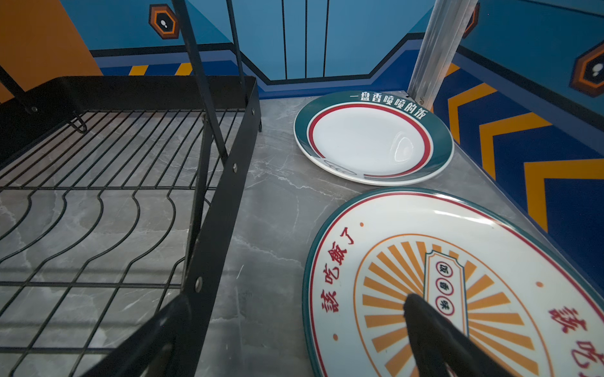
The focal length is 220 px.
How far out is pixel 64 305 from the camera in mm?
169

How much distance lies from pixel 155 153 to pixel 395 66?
1.459 ft

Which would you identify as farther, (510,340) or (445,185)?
(445,185)

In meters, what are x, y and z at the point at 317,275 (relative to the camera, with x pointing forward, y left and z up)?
(0.169, -0.012, -0.063)

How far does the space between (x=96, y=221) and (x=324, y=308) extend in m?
0.243

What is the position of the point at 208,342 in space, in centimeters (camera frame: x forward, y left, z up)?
(15.6, 6.7, -10.3)

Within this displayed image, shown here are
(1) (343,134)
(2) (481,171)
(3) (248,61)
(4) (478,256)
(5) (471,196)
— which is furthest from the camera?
(3) (248,61)

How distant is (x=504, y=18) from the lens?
0.950 ft

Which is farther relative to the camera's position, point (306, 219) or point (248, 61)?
point (248, 61)

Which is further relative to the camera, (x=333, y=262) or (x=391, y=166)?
(x=391, y=166)

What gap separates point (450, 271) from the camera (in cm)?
18.6

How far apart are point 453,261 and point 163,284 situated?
9.77 inches

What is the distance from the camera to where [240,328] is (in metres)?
0.162

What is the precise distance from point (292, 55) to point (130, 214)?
34.2 centimetres

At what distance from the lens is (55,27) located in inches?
12.55

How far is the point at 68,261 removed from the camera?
192 millimetres

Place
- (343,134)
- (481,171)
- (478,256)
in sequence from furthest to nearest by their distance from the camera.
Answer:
(481,171) → (343,134) → (478,256)

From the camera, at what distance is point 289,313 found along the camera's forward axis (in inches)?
6.66

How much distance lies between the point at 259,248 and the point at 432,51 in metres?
0.436

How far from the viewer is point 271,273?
18.9 cm

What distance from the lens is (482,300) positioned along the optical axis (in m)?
0.171

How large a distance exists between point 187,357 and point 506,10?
484mm

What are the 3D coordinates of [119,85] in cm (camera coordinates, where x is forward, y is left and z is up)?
(31.5, 27.5, 14.5)
